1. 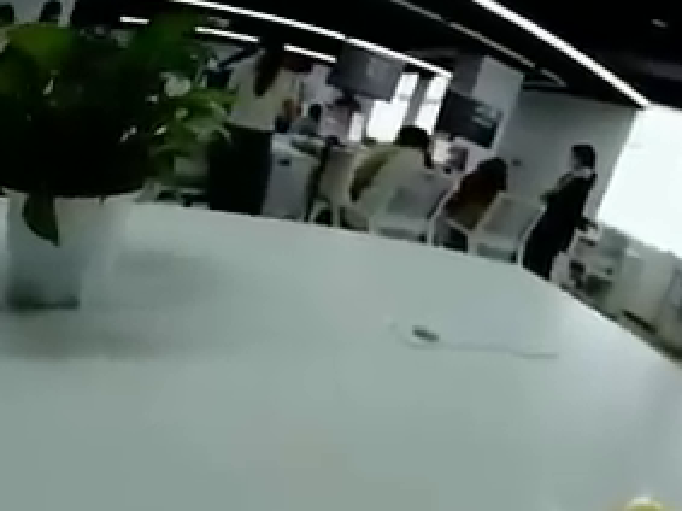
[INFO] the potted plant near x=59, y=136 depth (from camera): 43 cm
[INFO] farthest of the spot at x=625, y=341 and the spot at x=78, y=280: the spot at x=625, y=341
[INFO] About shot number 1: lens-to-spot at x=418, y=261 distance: 110 cm
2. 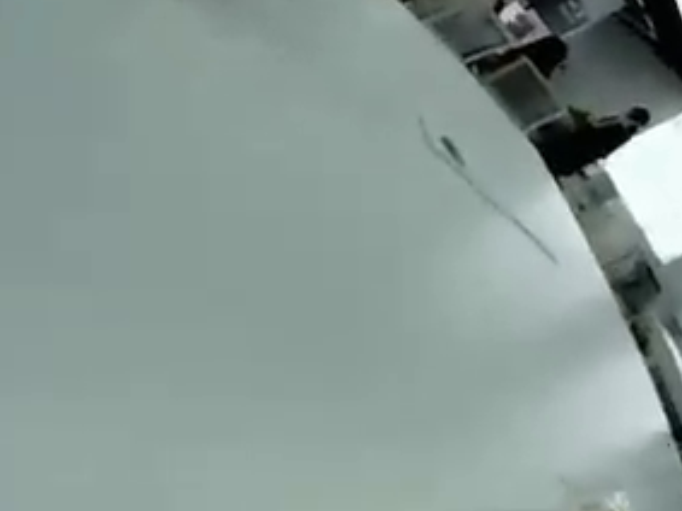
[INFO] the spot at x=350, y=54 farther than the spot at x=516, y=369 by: 11 cm
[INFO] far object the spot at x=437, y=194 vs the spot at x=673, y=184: the spot at x=673, y=184
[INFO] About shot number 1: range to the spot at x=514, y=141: 621 cm
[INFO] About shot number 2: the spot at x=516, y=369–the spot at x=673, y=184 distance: 502 cm
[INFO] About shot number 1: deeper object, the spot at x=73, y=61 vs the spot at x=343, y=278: the spot at x=343, y=278
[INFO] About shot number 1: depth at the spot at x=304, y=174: 343 cm
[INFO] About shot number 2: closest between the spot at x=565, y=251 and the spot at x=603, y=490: the spot at x=603, y=490
